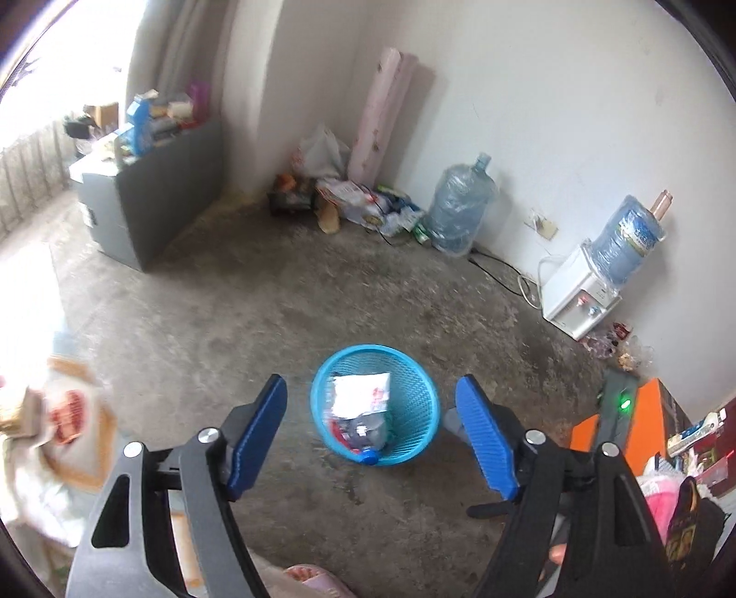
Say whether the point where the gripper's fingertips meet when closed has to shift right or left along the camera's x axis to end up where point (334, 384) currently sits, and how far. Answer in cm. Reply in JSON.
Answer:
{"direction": "left", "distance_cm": 6.6}

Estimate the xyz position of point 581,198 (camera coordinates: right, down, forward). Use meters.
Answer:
(1.045, -0.549, 1.014)

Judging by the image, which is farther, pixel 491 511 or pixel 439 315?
pixel 439 315

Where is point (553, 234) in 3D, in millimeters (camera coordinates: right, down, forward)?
(954, -390, 1196)

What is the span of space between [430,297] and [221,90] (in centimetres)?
125.9

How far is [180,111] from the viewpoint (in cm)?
66.0

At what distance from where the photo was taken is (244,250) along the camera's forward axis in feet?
3.110

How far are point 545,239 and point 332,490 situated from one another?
144.5 centimetres

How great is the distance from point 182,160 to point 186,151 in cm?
3.7

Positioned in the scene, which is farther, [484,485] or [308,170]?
[308,170]

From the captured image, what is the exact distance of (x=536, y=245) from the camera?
1.280 metres

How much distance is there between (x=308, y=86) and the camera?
93.1cm

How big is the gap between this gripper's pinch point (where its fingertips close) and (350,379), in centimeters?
41.6

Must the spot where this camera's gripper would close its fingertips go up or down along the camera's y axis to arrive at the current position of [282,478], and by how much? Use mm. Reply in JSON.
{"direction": "down", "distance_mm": 356}

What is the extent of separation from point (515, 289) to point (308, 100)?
133.6cm

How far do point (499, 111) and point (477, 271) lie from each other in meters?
0.793

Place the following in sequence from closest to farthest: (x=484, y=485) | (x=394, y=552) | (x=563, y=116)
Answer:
(x=394, y=552) < (x=484, y=485) < (x=563, y=116)

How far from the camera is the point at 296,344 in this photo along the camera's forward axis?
786mm

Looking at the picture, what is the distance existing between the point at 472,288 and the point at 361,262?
0.499 metres

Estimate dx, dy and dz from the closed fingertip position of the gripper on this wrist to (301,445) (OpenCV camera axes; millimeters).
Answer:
(-161, 293, 491)

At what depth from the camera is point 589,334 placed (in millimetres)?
1170

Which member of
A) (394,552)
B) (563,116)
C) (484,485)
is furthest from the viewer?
(563,116)

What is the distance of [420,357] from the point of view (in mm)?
877

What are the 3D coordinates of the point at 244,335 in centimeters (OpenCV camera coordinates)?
(-35.3, 7.1, 75.2)

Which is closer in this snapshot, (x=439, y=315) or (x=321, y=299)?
(x=321, y=299)

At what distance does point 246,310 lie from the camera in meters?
0.804

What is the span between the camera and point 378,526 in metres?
0.537
